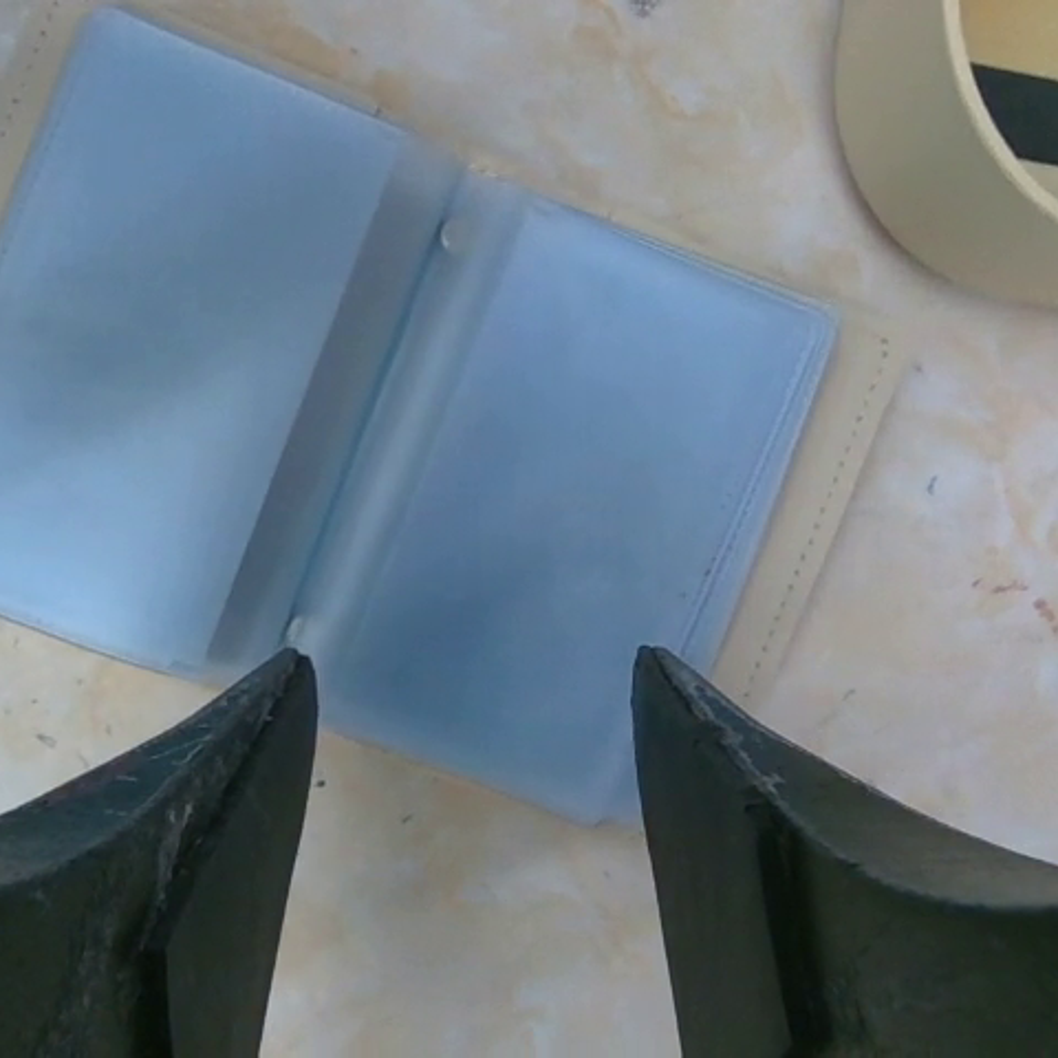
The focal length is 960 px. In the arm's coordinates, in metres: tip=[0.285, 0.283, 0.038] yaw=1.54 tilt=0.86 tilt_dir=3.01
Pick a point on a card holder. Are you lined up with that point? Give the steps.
Card holder: at (364, 417)
Going straight down, the gripper lands at: (464, 653)
Error right in the picture ~ -0.018 m
Error up in the picture ~ 0.039 m
Picture right, in the arm's axes = (cos(yaw), sin(yaw)) = (cos(1.54), sin(1.54)) = (0.031, 1.000)
Picture up, in the arm's axes = (-sin(yaw), cos(yaw)) = (-1.000, 0.031)
Move = error right * picture right + error up * picture up = -0.018 * (0.031, 1.000) + 0.039 * (-1.000, 0.031) = (-0.040, -0.017) m
Target = tip + move = (0.285, 0.283) + (-0.040, -0.017) = (0.245, 0.266) m
Distance to move = sqrt((-0.040)**2 + (-0.017)**2) = 0.043 m
Lined up (within 0.02 m)? 0.043 >= 0.02, so no
